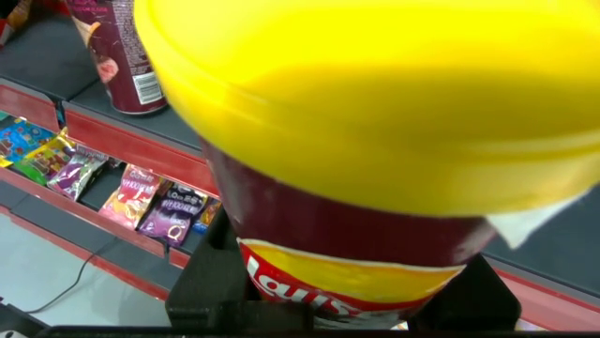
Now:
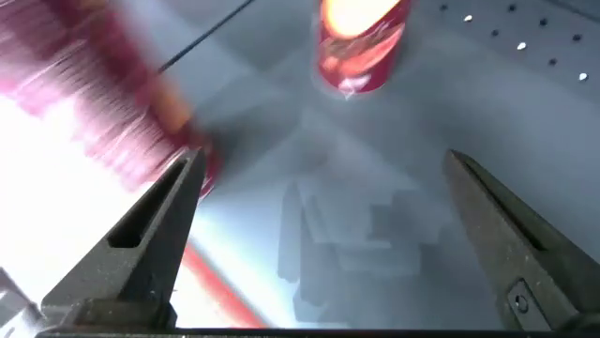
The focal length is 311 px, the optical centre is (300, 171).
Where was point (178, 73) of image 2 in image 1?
hidden
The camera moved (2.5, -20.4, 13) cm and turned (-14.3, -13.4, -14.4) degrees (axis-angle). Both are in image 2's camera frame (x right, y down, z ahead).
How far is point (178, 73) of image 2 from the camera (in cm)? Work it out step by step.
In image 1: hidden, so can't triangulate
Depth by eye ≈ 28.1 cm
